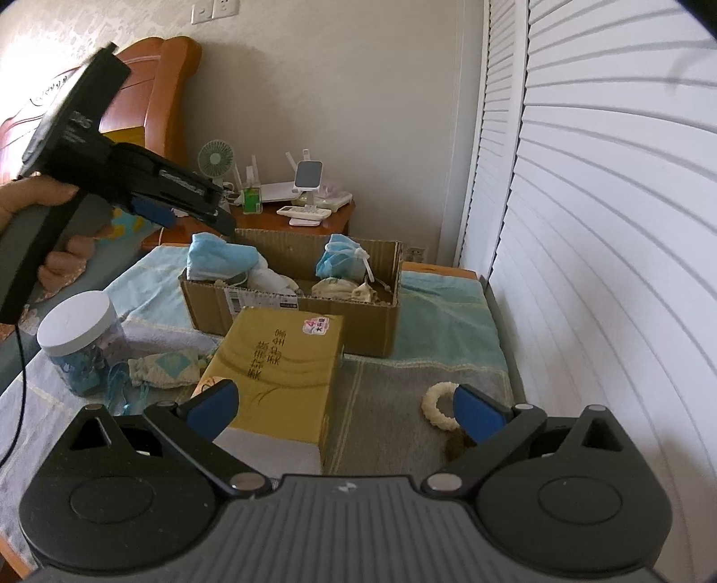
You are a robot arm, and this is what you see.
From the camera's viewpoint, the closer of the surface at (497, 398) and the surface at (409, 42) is the surface at (497, 398).
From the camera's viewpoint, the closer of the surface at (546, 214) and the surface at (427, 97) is the surface at (546, 214).
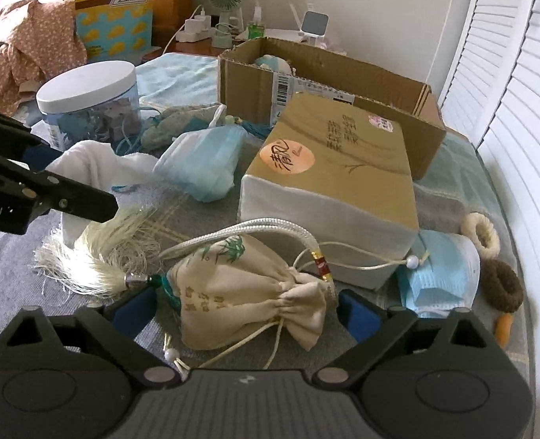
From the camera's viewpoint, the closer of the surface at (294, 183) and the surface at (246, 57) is the surface at (294, 183).
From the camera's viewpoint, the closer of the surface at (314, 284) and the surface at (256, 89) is the surface at (314, 284).
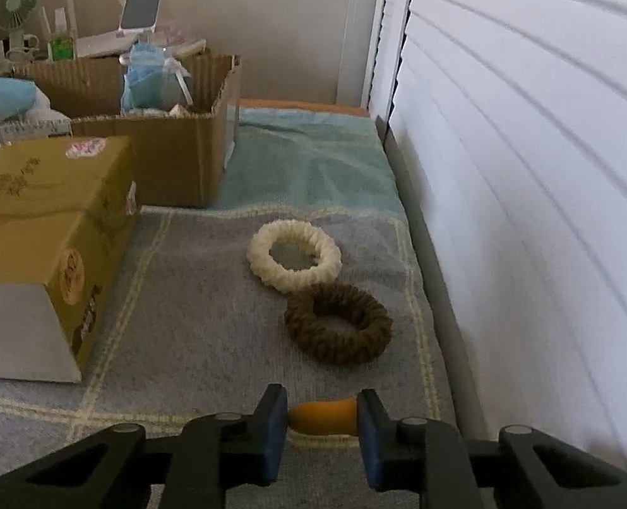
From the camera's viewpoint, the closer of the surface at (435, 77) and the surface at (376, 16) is the surface at (435, 77).
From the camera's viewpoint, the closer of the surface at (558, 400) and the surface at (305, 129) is the surface at (558, 400).
